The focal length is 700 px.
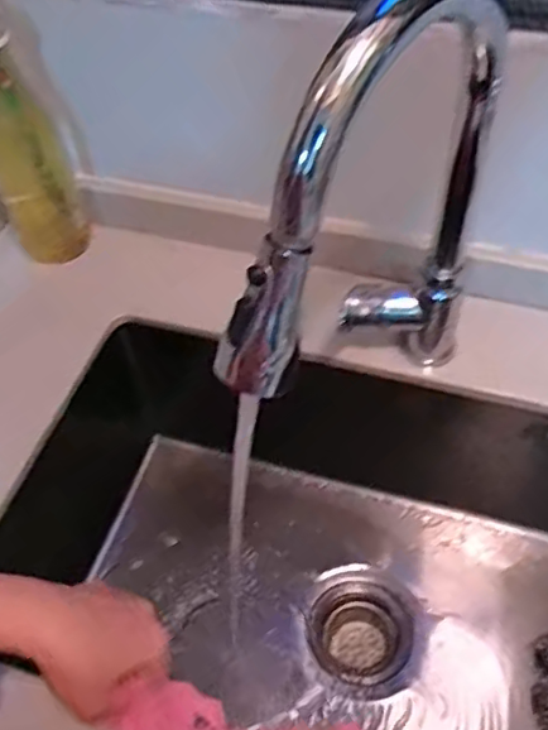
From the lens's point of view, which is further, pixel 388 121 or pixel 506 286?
pixel 506 286

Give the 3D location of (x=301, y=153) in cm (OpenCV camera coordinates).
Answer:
(1.3, -10.4, 35.3)

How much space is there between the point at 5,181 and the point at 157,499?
0.384 meters

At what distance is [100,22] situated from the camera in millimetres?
607

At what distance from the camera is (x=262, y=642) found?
719 mm

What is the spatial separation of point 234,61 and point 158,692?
531 millimetres

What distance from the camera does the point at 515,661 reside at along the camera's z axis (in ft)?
2.295

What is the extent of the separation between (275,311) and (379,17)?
15.3 cm

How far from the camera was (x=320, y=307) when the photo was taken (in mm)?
771

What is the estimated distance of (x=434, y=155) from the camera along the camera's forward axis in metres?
0.594

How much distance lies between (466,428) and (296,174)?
67.2 centimetres

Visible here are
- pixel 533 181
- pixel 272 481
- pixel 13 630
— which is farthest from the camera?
pixel 272 481

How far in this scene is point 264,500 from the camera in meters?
0.807

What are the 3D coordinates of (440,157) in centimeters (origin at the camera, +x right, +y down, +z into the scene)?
(13.8, -17.2, 59.7)

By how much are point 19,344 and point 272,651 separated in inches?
15.64

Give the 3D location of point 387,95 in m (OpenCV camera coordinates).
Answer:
(0.082, -0.195, 0.525)

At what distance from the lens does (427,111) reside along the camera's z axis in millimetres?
555

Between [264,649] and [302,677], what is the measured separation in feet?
0.159

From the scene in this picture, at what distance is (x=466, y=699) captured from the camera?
0.680 m

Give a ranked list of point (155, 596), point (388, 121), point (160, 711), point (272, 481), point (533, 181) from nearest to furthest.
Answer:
1. point (160, 711)
2. point (388, 121)
3. point (533, 181)
4. point (155, 596)
5. point (272, 481)

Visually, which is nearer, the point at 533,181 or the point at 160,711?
the point at 160,711

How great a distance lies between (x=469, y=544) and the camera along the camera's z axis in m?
0.777

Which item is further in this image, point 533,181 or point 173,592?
point 173,592
